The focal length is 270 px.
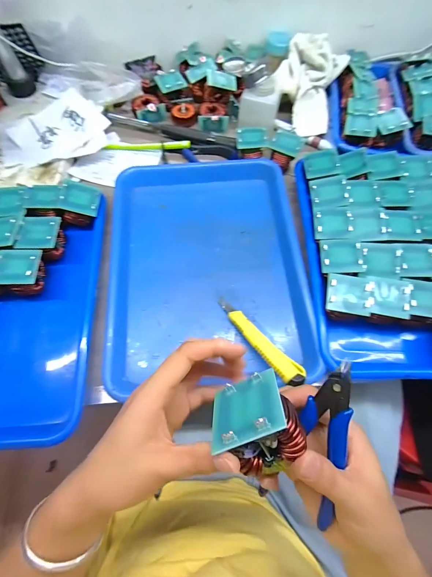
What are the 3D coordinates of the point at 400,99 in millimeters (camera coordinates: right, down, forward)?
(343, -351, 505)

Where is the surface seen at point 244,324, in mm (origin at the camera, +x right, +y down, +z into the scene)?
(34, 44, 326)

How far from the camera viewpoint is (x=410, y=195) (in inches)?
14.78

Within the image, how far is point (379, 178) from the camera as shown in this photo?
390 millimetres

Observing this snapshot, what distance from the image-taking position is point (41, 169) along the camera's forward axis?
1.345ft

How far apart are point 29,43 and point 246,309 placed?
1.881 ft

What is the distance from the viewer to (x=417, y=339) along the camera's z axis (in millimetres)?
364

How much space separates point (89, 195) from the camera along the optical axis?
0.37m

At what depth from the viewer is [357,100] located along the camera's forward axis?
0.46 m

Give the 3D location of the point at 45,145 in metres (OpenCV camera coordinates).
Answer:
(-0.268, -0.224, 0.426)

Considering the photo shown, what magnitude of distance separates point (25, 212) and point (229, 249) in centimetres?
27.4

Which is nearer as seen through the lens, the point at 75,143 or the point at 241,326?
the point at 241,326

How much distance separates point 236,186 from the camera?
42.4 centimetres

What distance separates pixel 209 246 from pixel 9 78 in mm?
451

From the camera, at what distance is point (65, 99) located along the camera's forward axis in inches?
17.40

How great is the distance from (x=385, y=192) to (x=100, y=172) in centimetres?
43.4

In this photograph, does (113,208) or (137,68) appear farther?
(137,68)

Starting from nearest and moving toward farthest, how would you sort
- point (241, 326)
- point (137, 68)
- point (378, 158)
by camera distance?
point (241, 326) < point (378, 158) < point (137, 68)

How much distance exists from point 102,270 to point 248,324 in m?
0.19

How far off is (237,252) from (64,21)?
475 mm

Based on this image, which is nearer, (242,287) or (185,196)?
(242,287)

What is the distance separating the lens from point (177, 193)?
417 mm

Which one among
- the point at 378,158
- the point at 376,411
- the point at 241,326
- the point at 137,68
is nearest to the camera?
the point at 241,326
